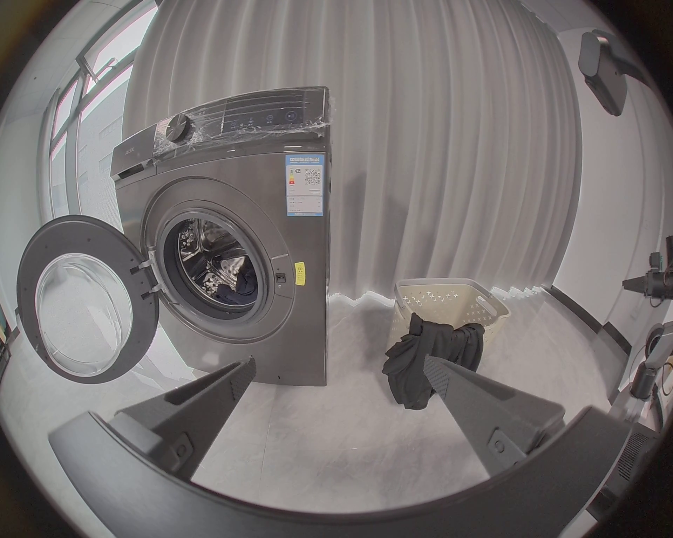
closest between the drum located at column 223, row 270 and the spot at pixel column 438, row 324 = the spot at pixel column 438, row 324
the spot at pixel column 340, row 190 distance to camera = 0.857 meters
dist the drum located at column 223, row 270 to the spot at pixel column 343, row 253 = 0.605 meters
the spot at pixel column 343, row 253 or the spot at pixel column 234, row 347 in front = the spot at pixel column 234, row 347
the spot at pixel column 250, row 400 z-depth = 0.521 meters
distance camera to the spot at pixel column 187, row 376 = 0.545 meters
